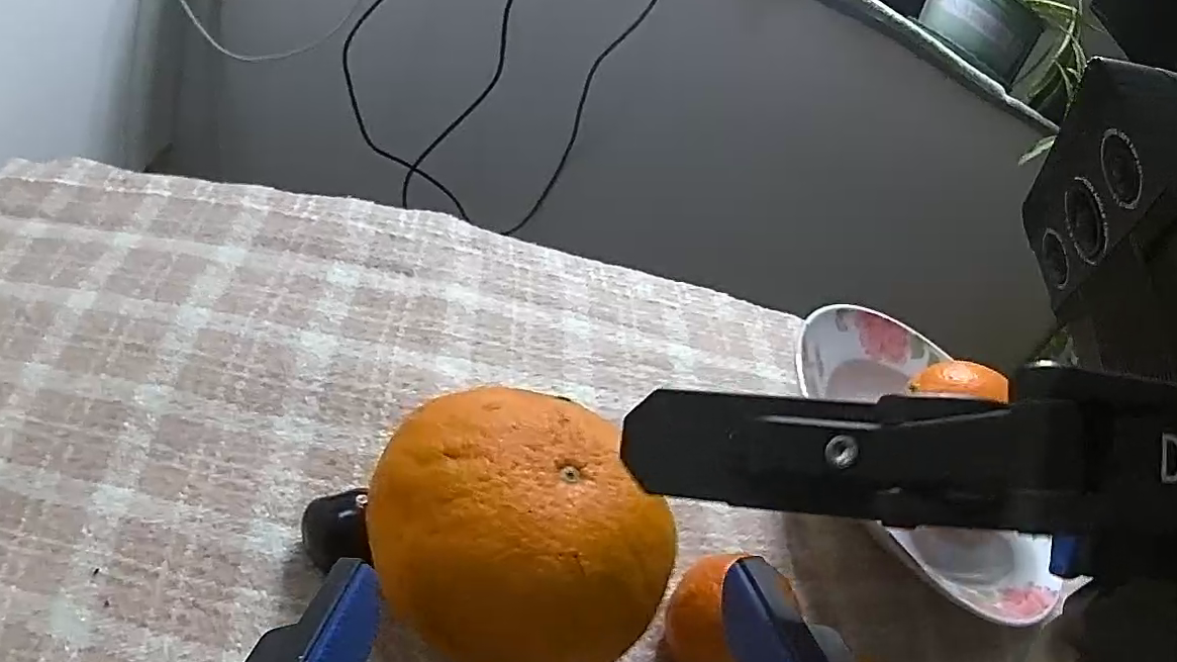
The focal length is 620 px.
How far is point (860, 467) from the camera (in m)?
0.081
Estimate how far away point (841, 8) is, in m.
0.425
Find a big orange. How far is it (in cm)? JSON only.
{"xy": [521, 533], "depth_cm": 11.9}
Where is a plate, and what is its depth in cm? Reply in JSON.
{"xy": [845, 351], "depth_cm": 27.4}
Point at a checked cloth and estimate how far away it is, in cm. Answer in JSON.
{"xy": [112, 361], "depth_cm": 16.6}
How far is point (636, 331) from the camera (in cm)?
26.8
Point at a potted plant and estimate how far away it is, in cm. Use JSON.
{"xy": [986, 7], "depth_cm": 44.6}
